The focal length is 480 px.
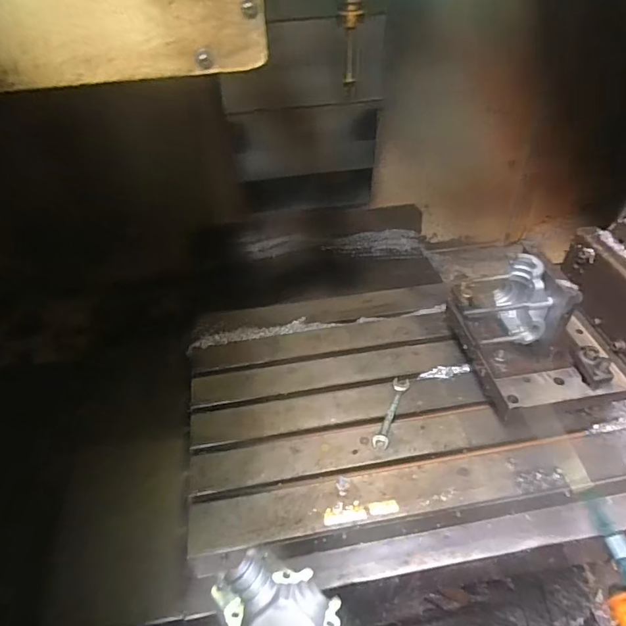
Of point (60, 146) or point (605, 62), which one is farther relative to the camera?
point (605, 62)

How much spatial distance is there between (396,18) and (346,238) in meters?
0.834

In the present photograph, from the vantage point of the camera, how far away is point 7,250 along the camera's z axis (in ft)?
4.479

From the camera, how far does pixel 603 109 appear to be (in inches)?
77.23

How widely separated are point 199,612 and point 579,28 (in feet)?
7.174

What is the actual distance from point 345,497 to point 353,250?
137.9 cm

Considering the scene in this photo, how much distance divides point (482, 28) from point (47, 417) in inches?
74.76

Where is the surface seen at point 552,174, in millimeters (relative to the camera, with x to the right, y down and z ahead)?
(1071, -619, 2145)

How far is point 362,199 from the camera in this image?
1.997 m

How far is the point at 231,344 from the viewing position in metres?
1.180

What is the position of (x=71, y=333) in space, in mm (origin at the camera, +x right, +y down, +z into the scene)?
(-893, 74, 1774)

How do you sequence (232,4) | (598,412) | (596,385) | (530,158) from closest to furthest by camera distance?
(232,4) → (596,385) → (598,412) → (530,158)

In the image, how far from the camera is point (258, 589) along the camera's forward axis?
2.038 ft

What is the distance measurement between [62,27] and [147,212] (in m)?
1.222

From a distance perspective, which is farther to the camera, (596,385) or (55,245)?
(55,245)

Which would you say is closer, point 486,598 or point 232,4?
point 232,4

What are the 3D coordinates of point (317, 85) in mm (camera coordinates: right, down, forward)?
(16, -731, 1543)

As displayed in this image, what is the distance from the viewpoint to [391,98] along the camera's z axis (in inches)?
70.61

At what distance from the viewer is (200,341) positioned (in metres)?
1.170

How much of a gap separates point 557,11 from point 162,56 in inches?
72.86

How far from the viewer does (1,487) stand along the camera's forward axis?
105.1cm

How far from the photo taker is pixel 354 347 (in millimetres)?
1192

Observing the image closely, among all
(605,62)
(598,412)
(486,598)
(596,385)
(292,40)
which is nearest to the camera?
(596,385)
